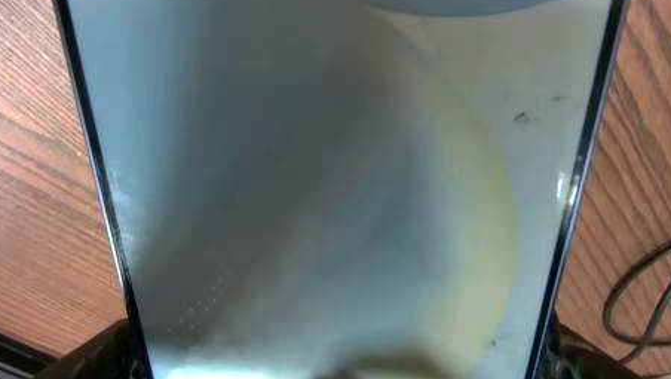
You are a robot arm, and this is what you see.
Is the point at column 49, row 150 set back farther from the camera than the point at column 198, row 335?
yes

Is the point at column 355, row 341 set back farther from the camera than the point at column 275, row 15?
yes

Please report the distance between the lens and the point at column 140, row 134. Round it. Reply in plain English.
The camera is separated from the point at column 140, row 134 by 7 cm.

